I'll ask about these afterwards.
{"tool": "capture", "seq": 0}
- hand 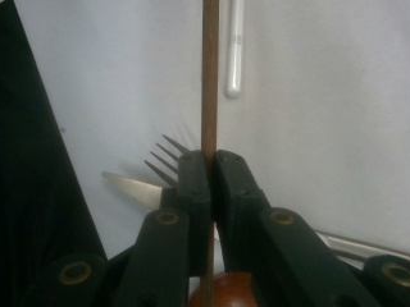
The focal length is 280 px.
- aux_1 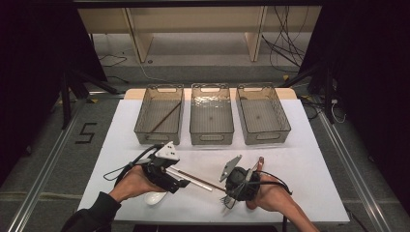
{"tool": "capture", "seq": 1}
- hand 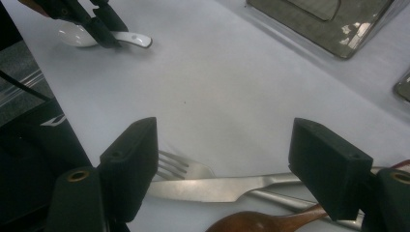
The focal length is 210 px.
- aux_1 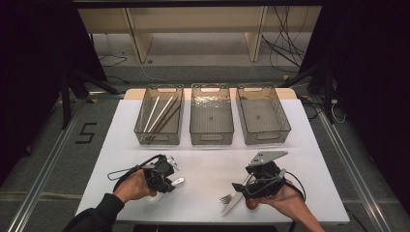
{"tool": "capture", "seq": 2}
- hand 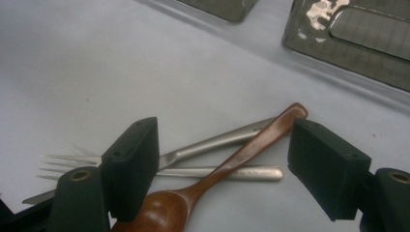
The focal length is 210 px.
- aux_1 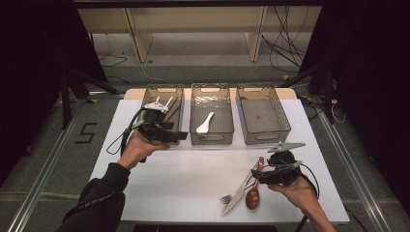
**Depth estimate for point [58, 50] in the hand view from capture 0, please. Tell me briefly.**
Around 16 centimeters.

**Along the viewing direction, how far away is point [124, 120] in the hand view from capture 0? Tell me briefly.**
Approximately 16 centimeters.

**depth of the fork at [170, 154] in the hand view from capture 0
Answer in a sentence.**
I'd estimate 16 centimeters.

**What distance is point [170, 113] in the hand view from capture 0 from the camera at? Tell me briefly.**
17 centimeters.

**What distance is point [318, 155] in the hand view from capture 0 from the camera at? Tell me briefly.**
Close to 17 centimeters.

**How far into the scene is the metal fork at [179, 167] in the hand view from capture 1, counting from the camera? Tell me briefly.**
19 centimeters from the camera.

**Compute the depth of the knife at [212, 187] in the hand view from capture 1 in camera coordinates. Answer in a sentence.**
It's 17 centimeters away.

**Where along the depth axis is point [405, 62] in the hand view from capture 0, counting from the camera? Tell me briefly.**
Roughly 18 centimeters from the viewpoint.

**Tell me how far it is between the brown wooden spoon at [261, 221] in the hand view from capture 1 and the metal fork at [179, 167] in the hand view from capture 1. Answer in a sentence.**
The distance is about 8 centimeters.

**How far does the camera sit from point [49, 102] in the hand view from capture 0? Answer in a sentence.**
The camera is 16 centimeters from point [49, 102] in the hand view from capture 0.

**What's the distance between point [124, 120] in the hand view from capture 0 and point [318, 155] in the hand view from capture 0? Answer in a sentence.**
I'd say 12 centimeters.

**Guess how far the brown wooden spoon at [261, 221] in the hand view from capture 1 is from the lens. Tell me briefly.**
Estimated at 15 centimeters.

